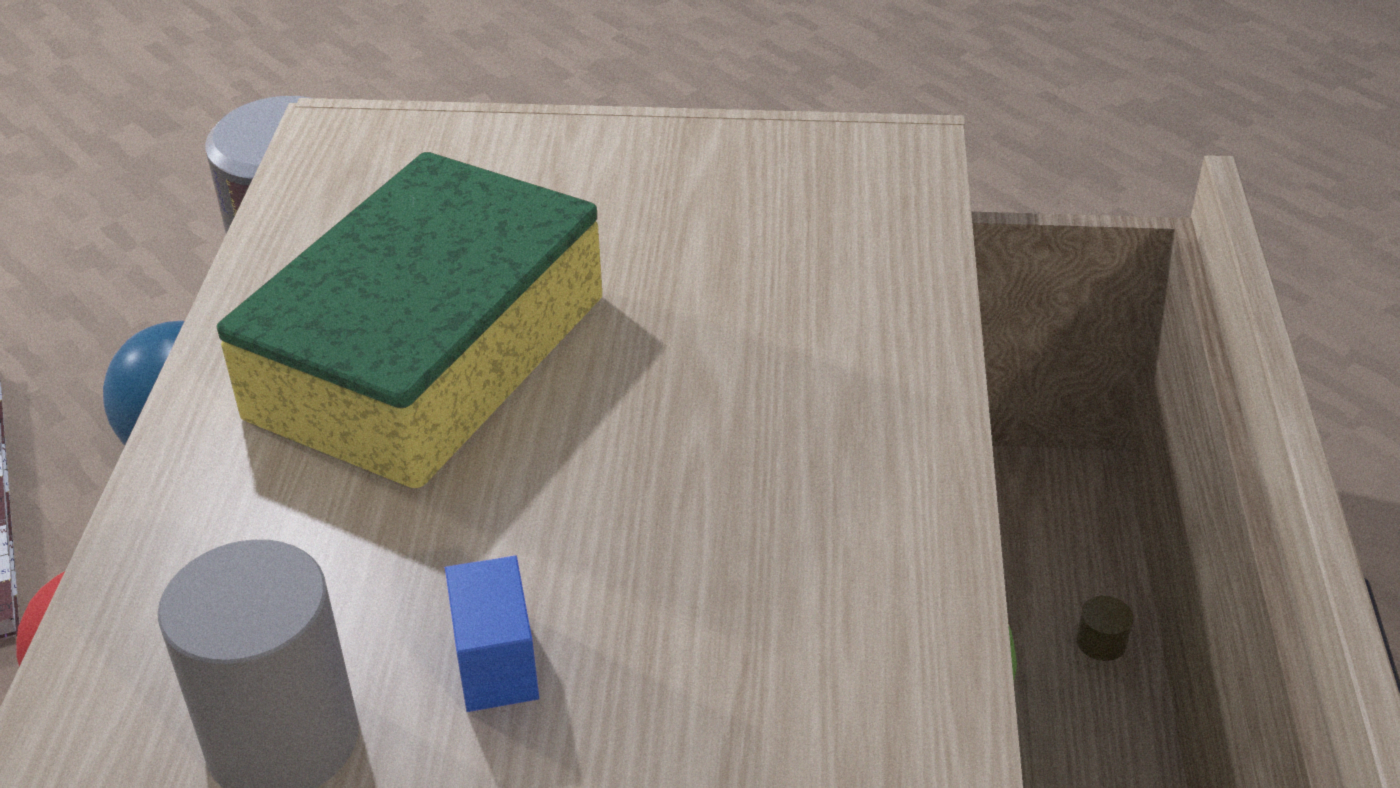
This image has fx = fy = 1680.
the cap at (1104, 628) / the block at (492, 633) distance:
30.8 cm
depth reading for the block at (492, 633):
43.9 cm
the cylinder at (260, 665) camera distance:
39.7 cm
lens-to-point (511, 192) distance:
56.7 cm
